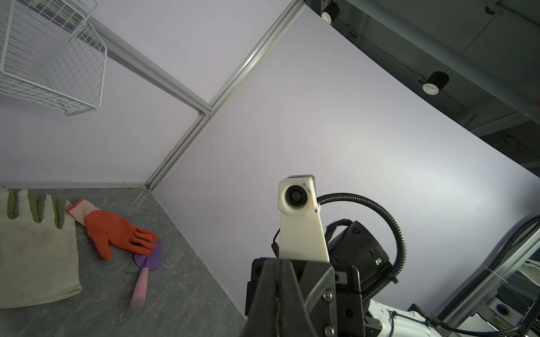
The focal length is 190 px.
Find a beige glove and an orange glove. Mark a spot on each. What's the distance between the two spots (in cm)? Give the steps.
Beige glove: pixel (49, 276), depth: about 35.4 cm
Orange glove: pixel (109, 228), depth: about 49.4 cm
Gap in the image plane: about 4.1 cm
Depth gap = 49.4 - 35.4 = 14.0 cm
Total distance = sqrt(gap in the image plane^2 + depth gap^2) = sqrt(4.1^2 + 14.0^2) = 14.6 cm
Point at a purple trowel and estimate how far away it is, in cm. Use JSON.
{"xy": [147, 261], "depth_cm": 51.3}
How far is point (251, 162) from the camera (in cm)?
74.8
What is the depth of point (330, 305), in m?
0.140
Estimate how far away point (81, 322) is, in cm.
34.6
